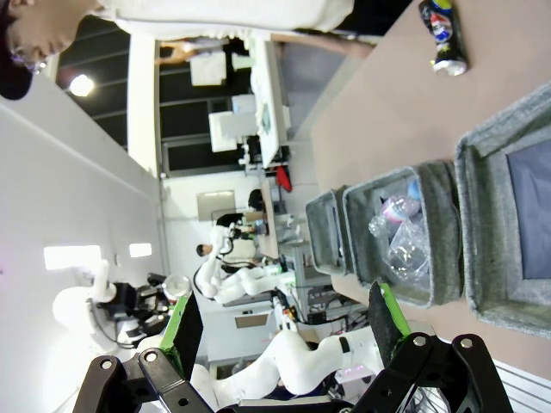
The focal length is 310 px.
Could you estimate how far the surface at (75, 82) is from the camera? approximately 4.05 m
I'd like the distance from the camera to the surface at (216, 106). approximately 5.82 m
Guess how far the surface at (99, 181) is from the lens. approximately 3.18 m
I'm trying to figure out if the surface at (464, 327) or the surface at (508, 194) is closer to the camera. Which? the surface at (508, 194)
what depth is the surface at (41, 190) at approximately 2.01 m
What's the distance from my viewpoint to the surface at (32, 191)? approximately 1.87 m
